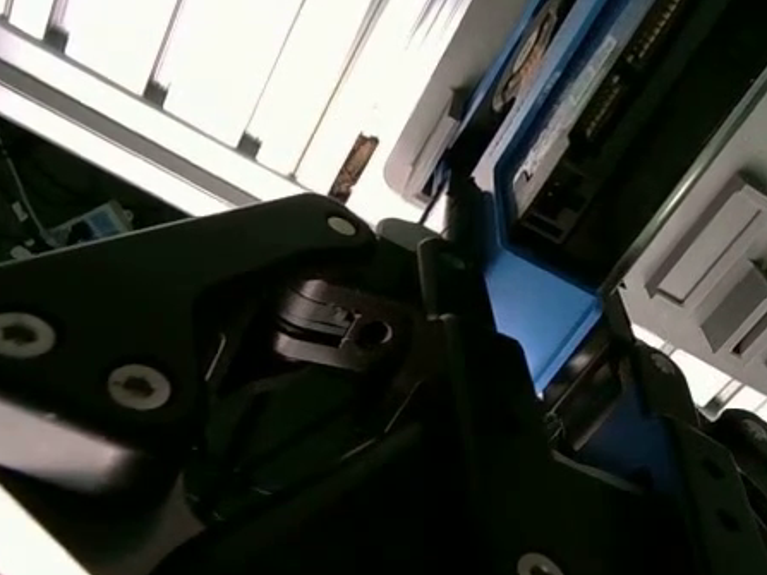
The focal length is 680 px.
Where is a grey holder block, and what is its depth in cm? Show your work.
Pixel: (718, 239)
Endpoints: (667, 300), (758, 191)
Apparent span = sqrt((758 - 667)^2 + (300 - 191)^2) = 142 px
True span: about 5.4 cm
Depth = focal length * true span / apparent span = 680 * 5.4 / 142 = 25.9 cm
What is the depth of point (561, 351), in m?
0.132
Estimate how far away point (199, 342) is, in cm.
7.9
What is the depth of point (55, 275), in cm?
7.4
